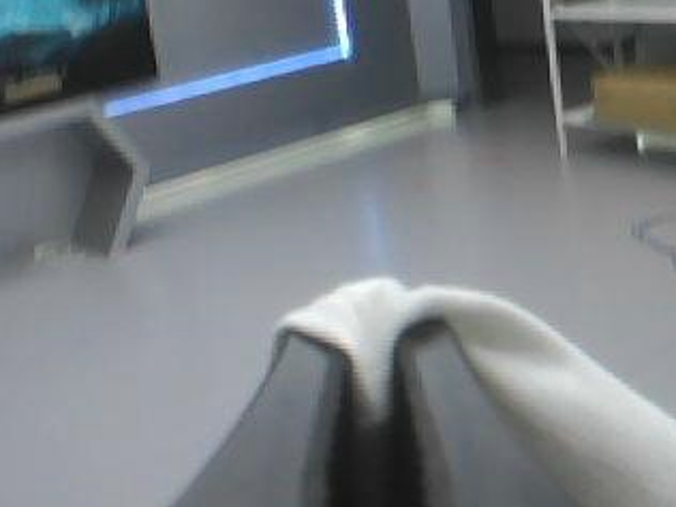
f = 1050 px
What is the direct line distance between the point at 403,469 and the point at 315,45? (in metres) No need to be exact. 5.1 metres
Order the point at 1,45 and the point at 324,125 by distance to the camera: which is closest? the point at 1,45
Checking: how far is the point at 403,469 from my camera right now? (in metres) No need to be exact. 0.1 metres
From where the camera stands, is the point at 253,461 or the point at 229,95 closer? the point at 253,461
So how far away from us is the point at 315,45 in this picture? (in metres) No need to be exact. 5.1 metres
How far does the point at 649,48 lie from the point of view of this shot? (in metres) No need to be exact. 4.6 metres
